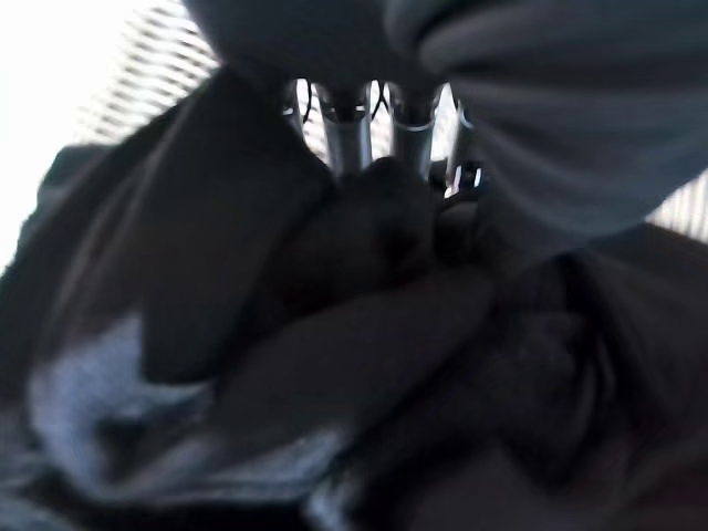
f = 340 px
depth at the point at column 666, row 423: 7.2 centimetres
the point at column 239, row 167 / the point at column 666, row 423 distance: 9.9 centimetres
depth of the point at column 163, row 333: 5.0 centimetres
